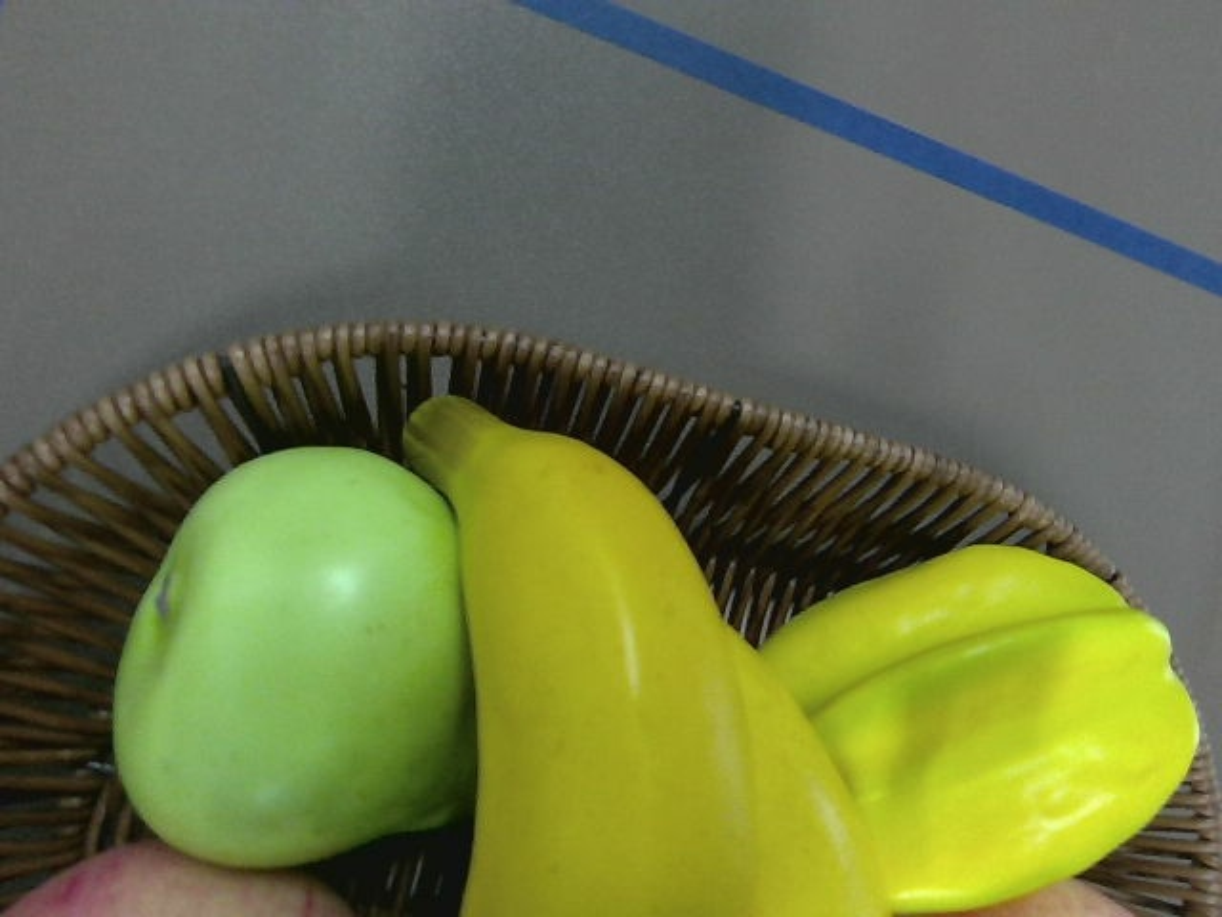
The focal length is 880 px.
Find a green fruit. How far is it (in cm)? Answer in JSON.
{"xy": [294, 707], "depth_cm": 13.9}
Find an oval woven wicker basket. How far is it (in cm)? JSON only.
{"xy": [795, 507], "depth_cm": 21.0}
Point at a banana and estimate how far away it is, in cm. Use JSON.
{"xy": [652, 763], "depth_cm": 11.6}
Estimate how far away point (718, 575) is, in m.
0.229
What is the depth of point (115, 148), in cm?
19.9
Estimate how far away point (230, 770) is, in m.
0.140
